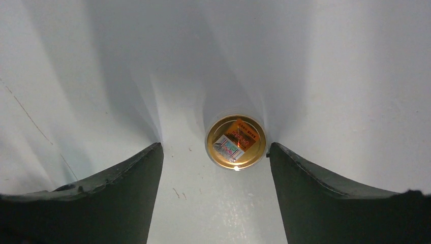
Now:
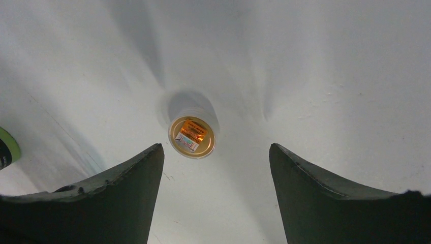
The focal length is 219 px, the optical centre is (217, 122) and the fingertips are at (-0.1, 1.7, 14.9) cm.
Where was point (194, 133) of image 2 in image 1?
[242, 137]
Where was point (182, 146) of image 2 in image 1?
[221, 153]
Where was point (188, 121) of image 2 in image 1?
[239, 121]
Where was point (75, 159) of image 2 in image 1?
[43, 165]
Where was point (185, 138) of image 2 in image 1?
[229, 142]
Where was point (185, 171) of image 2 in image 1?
[204, 187]
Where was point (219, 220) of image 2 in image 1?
out of view
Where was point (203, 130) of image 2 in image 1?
[255, 134]
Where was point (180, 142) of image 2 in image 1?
[221, 147]
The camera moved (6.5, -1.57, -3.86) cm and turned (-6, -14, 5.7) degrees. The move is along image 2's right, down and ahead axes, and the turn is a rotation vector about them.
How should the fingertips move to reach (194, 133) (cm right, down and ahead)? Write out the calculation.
Same point in image 1: (242, 137)
Lens distortion: small
With the camera's turn undone = (242, 137) rotated by (6, 14, -5.7) degrees = (299, 109)
Parallax in x = 299 − 194 = 105 px
Pixels from centre = 299 − 217 = 82 px
Depth = (focal length × move right − pixels from centre × move ahead) ÷ parallax = (219 × 6.5 − 82 × (-3.86)) ÷ 105 = (1423.5 − (-316.52)) ÷ 105 = 1740.02 ÷ 105 = 16.6 cm
Right of the camera = (x − centre x) × depth ÷ focal length = (194 − 217) × 16.6 ÷ 219 = -1.7 cm
Down from the camera = (y − centre y) × depth ÷ focal length = (133 − 122) × 16.6 ÷ 219 = 0.8 cm
Offset = (right, down, depth) − fingertips = (-1.7, 0.8, 16.6) − (-0.1, 1.7, 14.9) = (-1.6, -0.9, 1.7) cm
Would closing now pinch that exact spot? no
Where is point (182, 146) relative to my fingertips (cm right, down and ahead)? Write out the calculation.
Same point in image 1: (221, 153)
Lens distortion: small
With the camera's turn undone = (221, 153) rotated by (6, 14, -5.7) degrees = (278, 127)
Parallax in x = 278 − 182 = 96 px
Pixels from centre = 278 − 217 = 61 px
Depth = (focal length × move right − pixels from centre × move ahead) ÷ parallax = (219 × 6.5 − 61 × (-3.86)) ÷ 96 = (1423.5 − (-235.46)) ÷ 96 = 1658.96 ÷ 96 = 17.3 cm
Right of the camera = (x − centre x) × depth ÷ focal length = (182 − 217) × 17.3 ÷ 219 = -2.8 cm
Down from the camera = (y − centre y) × depth ÷ focal length = (146 − 122) × 17.3 ÷ 219 = 1.9 cm
Offset = (right, down, depth) − fingertips = (-2.8, 1.9, 17.3) − (-0.1, 1.7, 14.9) = (-2.7, 0.2, 2.4) cm
Would closing now pinch that exact spot? no
